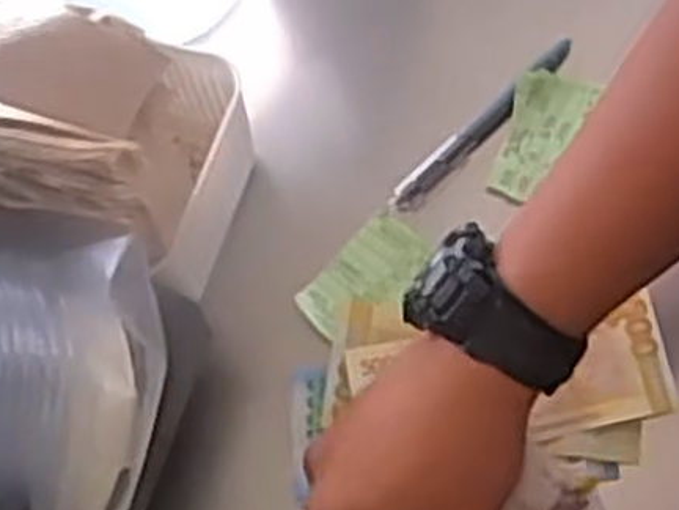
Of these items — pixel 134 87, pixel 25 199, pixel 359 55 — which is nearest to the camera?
pixel 25 199

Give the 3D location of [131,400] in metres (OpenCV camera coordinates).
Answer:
(-0.082, 0.057, 0.506)

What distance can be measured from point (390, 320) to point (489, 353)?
0.17 m

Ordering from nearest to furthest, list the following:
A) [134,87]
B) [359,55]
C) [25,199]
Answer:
1. [25,199]
2. [134,87]
3. [359,55]

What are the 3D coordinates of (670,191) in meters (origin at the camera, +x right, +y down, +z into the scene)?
(0.125, -0.024, 0.452)

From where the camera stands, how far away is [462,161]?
2.175 feet

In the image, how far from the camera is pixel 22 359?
0.53 m

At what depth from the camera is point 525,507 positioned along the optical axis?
53.4cm

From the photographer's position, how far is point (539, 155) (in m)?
0.67

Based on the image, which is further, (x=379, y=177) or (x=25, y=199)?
(x=379, y=177)

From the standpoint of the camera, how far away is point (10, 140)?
540 millimetres

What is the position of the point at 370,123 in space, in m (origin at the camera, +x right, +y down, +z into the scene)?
(0.020, -0.085, 0.791)

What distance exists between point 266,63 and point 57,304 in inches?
10.58

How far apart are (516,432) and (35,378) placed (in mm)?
200

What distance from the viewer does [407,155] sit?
0.80 meters

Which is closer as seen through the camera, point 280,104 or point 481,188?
point 481,188

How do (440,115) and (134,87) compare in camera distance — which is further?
(440,115)

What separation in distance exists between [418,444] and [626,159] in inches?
5.61

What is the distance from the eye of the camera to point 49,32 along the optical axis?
0.60 metres

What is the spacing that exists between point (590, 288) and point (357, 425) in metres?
0.12

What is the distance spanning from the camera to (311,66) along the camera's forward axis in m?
0.77

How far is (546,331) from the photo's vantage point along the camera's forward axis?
0.48 meters

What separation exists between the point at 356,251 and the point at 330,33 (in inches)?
6.81
